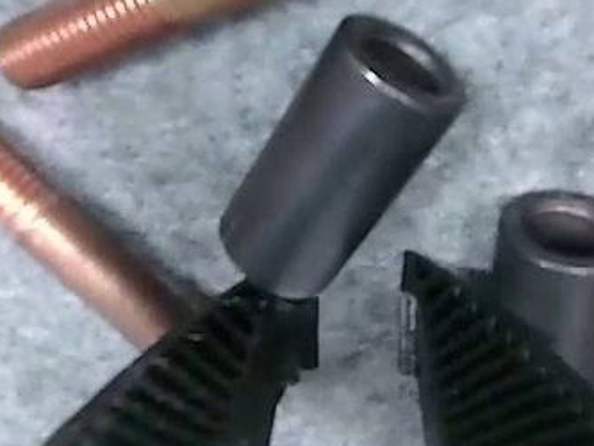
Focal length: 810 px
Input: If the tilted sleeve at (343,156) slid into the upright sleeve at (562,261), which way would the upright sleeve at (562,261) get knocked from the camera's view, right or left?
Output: right
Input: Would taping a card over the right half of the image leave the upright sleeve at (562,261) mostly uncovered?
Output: no
